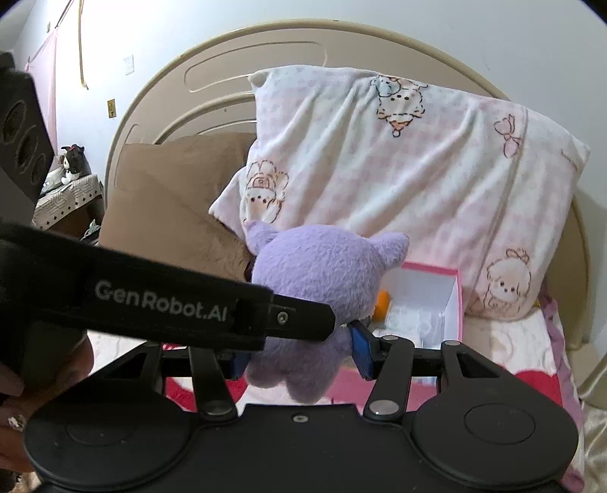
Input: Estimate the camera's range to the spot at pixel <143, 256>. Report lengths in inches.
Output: 25.5 in.
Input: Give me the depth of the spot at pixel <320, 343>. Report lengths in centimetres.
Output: 12.1 cm.
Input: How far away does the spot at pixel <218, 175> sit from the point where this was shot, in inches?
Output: 22.2 in.
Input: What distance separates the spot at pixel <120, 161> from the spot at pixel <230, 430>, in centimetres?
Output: 99.1 cm.
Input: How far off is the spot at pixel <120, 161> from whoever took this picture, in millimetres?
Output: 759 mm.
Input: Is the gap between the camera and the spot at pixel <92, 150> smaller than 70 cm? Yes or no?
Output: No.
